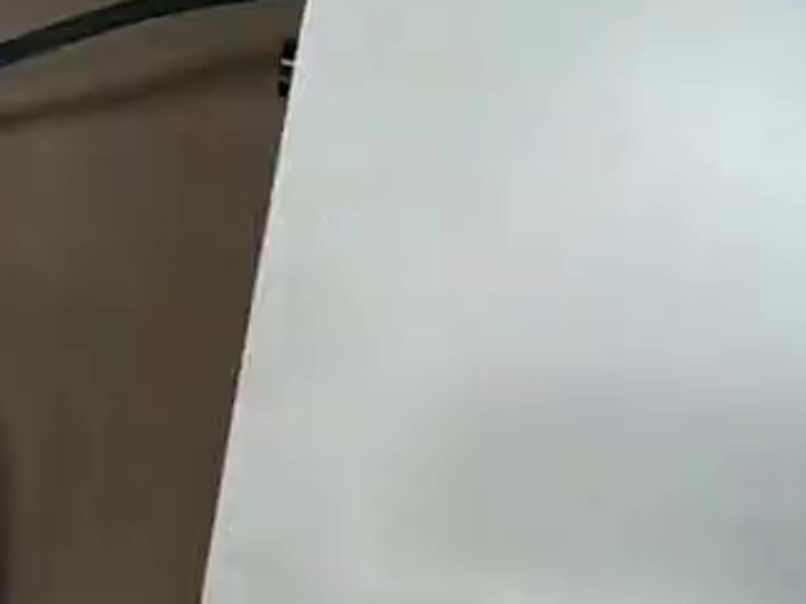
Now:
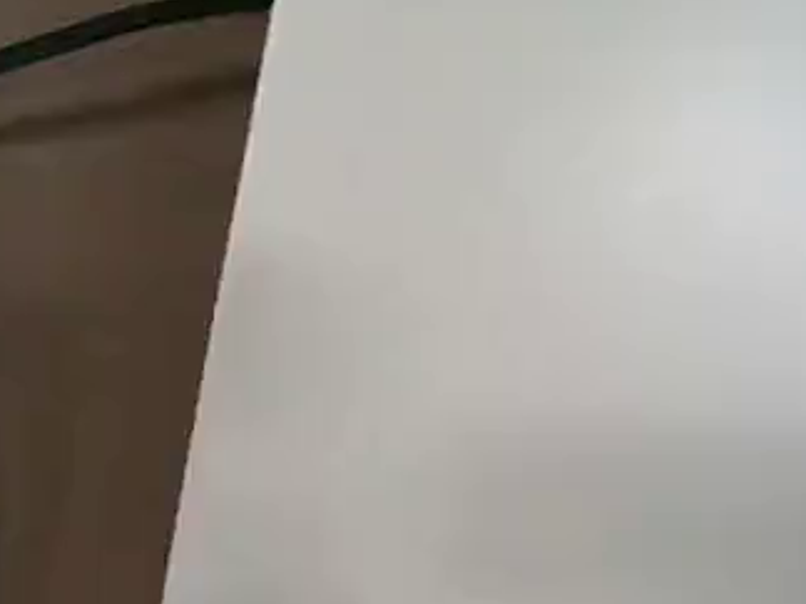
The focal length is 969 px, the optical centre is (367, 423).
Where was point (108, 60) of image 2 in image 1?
[115, 47]
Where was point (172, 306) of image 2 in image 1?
[183, 287]
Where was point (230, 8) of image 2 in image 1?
out of view
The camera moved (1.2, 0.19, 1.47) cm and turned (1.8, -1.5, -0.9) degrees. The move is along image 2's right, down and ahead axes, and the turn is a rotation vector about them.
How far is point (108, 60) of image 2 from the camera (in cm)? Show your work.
Match in image 1: (115, 47)
Lens distortion: small
With the camera's turn undone = (115, 47) rotated by (-1.8, 1.5, 0.9) degrees = (150, 80)
Disparity in x = 150 - 108 = 42 px
Pixels from centre = 150 - 367 = -217 px
Depth = (focal length * move right - pixels from centre * move ahead) / disparity = (969 * 1.2 - (-217) * 1.47) / 42 = (1162.8 - (-318.99)) / 42 = 1481.79 / 42 = 35.3 cm
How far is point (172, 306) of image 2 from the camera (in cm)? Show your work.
Match in image 1: (183, 287)
Lens distortion: small
With the camera's turn undone = (183, 287) rotated by (-1.8, 1.5, 0.9) degrees = (212, 316)
Disparity in x = 212 - 172 = 40 px
Pixels from centre = 212 - 367 = -155 px
Depth = (focal length * move right - pixels from centre * move ahead) / disparity = (969 * 1.2 - (-155) * 1.47) / 40 = (1162.8 - (-227.85)) / 40 = 1390.65 / 40 = 34.8 cm
